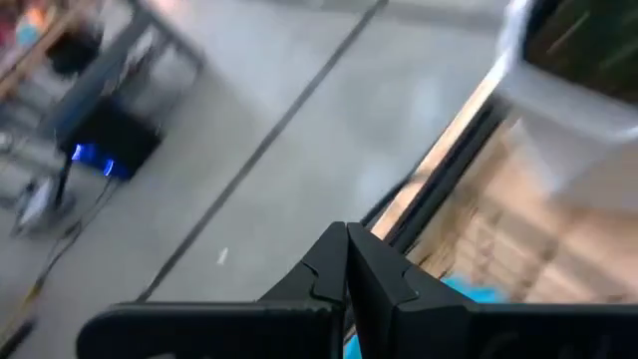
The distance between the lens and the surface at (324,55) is 1899 millimeters.
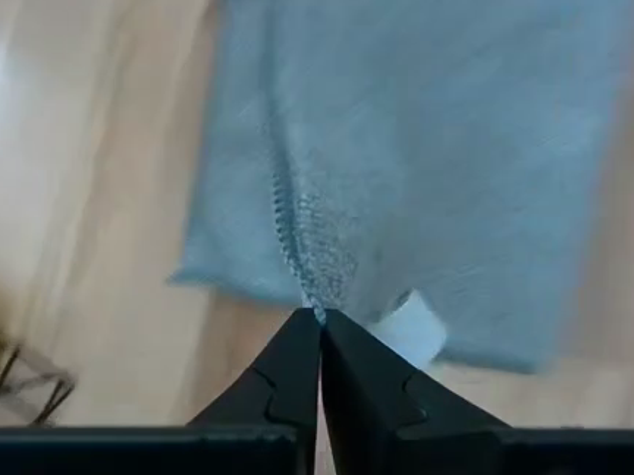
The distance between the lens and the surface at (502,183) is 197 millimeters.
